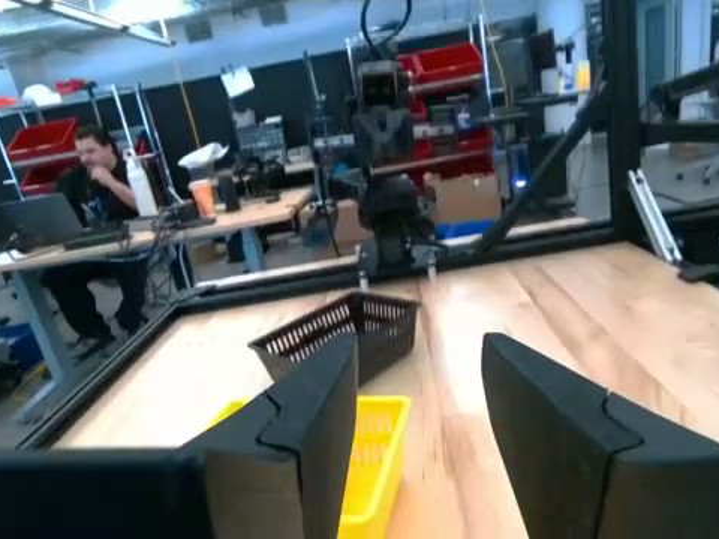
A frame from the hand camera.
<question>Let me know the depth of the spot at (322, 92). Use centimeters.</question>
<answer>About 396.1 cm</answer>
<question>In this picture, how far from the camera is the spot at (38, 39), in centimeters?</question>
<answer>About 398.3 cm</answer>
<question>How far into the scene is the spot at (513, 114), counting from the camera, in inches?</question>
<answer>About 131.3 in</answer>
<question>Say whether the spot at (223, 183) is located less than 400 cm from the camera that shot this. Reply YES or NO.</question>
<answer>YES</answer>
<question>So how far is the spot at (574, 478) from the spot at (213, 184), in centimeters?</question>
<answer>About 233.2 cm</answer>
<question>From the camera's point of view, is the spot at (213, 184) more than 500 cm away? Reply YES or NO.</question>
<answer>NO</answer>
